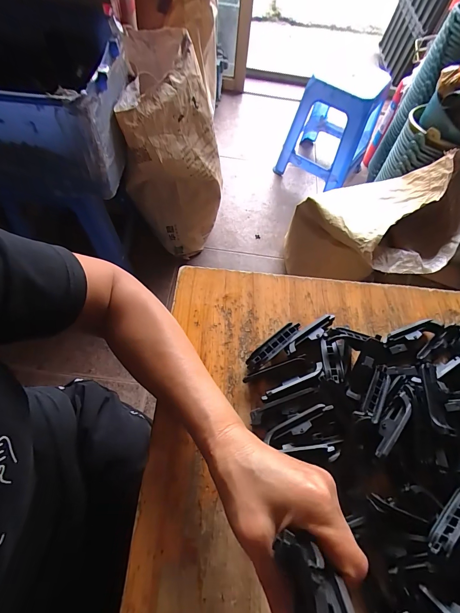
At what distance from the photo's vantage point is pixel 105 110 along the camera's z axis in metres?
0.691

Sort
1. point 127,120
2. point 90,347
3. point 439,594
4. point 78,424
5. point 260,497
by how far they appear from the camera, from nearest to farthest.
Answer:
point 260,497 → point 439,594 → point 78,424 → point 127,120 → point 90,347

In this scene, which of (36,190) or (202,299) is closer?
(202,299)

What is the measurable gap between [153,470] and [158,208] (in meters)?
0.953

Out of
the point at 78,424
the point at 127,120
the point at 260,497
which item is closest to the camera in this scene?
the point at 260,497

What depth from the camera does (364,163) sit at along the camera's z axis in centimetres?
165.4

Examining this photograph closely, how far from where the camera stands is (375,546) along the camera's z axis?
0.260 m

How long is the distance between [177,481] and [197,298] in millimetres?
191

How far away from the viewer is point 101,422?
0.393m

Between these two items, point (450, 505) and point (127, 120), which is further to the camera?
point (127, 120)

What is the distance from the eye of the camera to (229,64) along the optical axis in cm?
160.8

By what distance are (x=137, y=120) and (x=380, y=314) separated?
28.22 inches

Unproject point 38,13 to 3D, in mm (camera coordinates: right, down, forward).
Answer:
(-452, -691, 728)

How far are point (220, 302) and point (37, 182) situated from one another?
2.211 ft

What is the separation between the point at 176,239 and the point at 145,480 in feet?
3.377

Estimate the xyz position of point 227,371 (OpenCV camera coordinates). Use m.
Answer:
(-0.002, 0.070, 0.331)

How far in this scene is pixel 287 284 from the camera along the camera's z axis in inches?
15.32

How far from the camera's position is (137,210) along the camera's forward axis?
3.599 feet

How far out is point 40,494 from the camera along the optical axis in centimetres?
31.7

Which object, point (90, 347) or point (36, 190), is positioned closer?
point (36, 190)

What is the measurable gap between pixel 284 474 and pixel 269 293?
22.1cm

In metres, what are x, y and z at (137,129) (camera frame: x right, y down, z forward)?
(-0.229, -0.439, 0.762)

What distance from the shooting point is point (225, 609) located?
0.244 meters
